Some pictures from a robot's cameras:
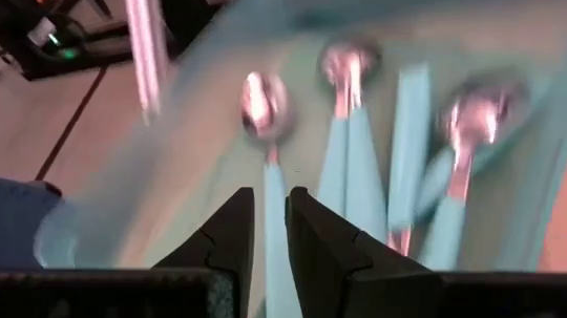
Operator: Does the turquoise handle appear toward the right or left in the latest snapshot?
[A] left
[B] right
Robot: B
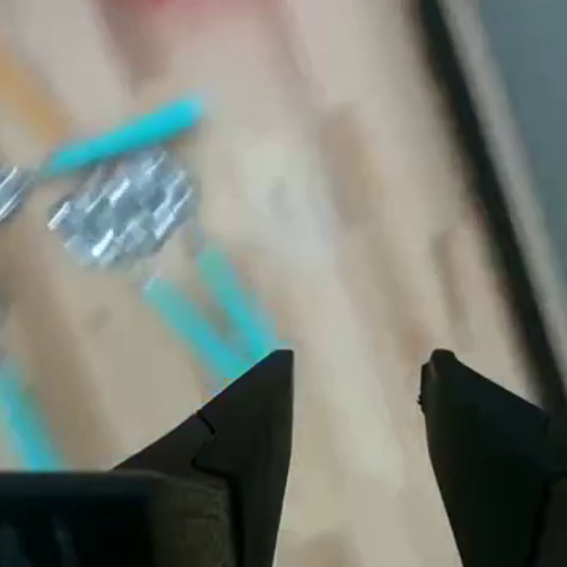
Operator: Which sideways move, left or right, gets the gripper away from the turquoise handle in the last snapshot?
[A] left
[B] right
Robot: B
